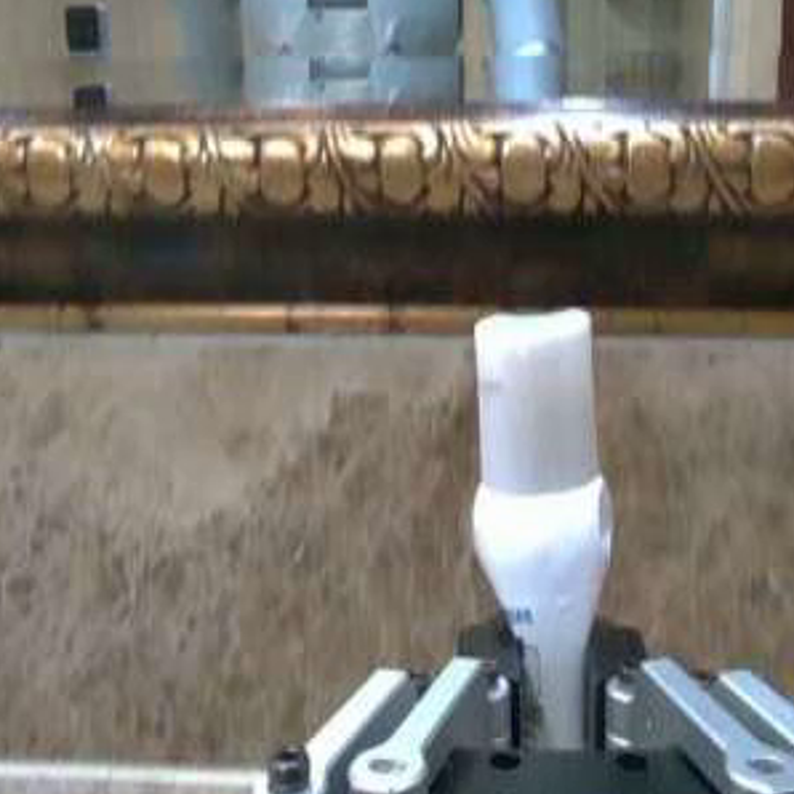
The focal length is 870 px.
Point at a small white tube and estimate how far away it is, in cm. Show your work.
Position in the image: (539, 512)
Edge pixels: (472, 530), (611, 530)
Size in pixels = 611 − 472 = 139 px
True size ≈ 3.3 cm
Depth = focal length × true size ÷ size in pixels = 870 × 3.3 ÷ 139 = 20.7 cm
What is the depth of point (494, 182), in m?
0.274
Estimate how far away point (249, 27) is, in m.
1.059
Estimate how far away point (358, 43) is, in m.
1.025
